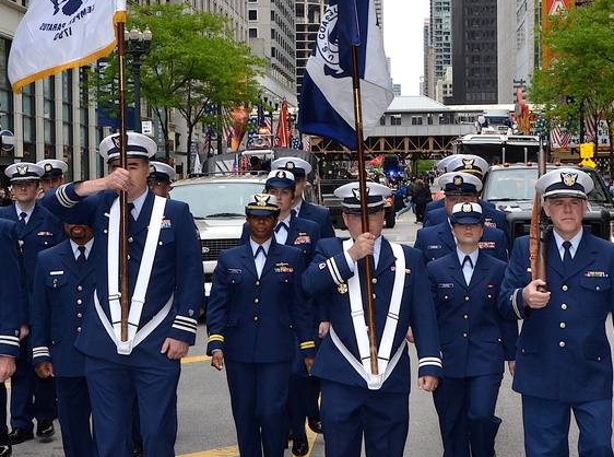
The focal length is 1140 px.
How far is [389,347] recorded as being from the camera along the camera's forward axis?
6072 millimetres

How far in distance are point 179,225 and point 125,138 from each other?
613 millimetres

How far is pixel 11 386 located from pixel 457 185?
12.4 ft

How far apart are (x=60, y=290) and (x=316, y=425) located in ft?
8.95

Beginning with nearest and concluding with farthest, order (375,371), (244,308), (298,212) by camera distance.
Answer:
(375,371)
(244,308)
(298,212)

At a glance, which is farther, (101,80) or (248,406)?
(101,80)

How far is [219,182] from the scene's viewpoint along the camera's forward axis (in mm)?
17449

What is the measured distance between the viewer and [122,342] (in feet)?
19.9

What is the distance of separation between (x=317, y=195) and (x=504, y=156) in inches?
672

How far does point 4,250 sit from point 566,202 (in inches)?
123

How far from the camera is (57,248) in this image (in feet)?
23.4

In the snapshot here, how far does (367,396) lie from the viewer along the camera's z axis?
20.0ft

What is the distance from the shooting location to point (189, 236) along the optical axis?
636cm

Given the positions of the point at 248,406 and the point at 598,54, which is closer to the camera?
the point at 248,406

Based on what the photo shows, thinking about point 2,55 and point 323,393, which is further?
point 2,55

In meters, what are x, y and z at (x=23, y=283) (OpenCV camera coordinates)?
(-2.02, 0.40, 7.98)

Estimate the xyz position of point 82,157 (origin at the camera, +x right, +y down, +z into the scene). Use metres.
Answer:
(-11.23, -3.51, 56.14)

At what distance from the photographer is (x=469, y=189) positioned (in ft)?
28.6

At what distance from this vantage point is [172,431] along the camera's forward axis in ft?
20.3

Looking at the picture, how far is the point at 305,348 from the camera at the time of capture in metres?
7.15

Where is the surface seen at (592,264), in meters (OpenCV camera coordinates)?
(1.52, 0.19, 6.23)

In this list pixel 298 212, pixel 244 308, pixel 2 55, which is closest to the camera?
pixel 244 308

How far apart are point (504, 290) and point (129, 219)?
7.11 feet
